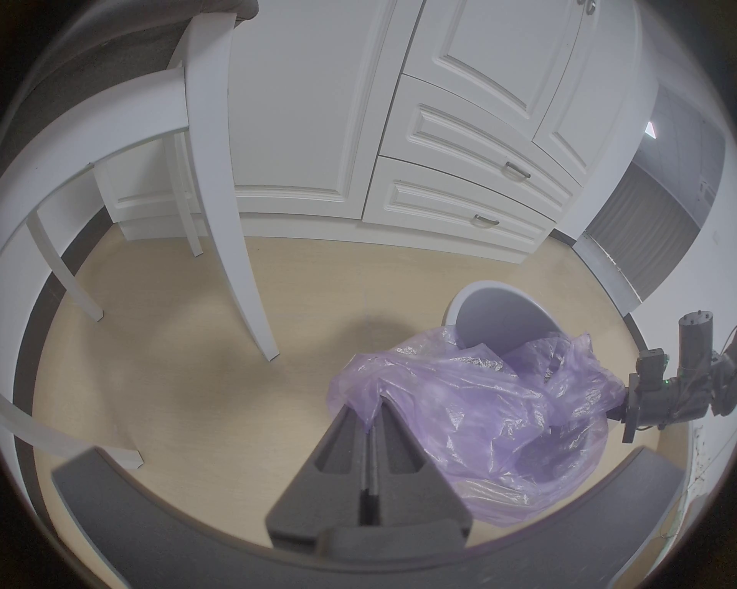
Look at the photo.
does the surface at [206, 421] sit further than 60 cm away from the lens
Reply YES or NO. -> NO
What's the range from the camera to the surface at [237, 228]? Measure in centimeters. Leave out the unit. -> 14.0
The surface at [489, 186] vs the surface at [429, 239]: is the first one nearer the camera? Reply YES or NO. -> YES
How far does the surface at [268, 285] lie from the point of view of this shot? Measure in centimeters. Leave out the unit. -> 42.8
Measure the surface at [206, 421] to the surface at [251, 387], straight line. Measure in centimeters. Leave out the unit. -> 9.9
